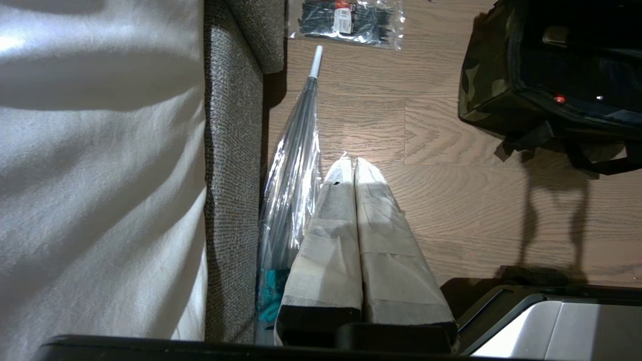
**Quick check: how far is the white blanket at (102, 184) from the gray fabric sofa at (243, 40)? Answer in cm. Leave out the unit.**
28.6

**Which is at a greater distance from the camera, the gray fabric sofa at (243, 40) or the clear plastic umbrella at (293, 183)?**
clear plastic umbrella

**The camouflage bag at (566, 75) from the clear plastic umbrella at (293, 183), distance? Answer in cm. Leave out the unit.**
45.5

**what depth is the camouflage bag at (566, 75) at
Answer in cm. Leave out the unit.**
46.3

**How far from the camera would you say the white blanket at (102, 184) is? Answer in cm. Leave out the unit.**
16.1

